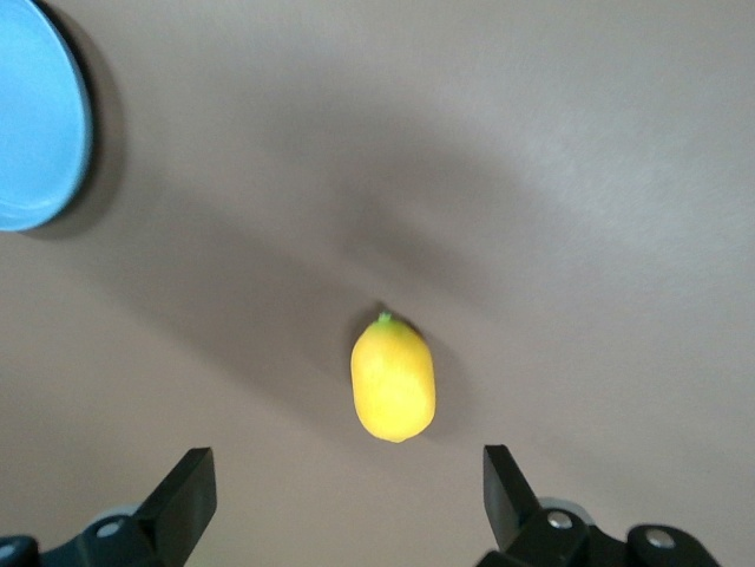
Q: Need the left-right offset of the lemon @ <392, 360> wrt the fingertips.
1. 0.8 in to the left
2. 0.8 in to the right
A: 2
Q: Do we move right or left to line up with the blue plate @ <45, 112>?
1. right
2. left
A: 2
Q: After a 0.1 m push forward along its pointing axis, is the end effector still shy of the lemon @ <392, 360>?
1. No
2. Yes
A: 2
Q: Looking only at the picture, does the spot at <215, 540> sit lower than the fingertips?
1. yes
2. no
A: 1
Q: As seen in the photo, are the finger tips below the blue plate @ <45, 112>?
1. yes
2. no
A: 1
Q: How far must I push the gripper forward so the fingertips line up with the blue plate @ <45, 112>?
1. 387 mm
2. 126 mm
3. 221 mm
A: 3
